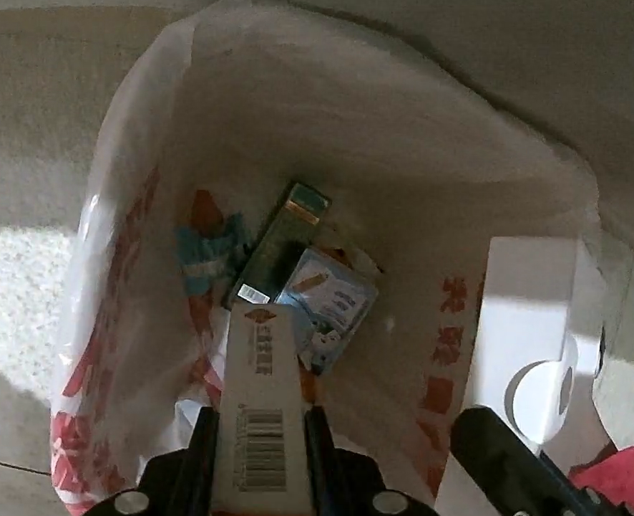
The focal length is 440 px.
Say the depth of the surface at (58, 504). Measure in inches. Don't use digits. thirteen inches
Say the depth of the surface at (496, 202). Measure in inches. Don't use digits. nine inches
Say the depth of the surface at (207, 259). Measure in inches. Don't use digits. twelve inches
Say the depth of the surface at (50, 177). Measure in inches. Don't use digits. twelve inches
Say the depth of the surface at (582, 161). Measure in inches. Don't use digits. seven inches
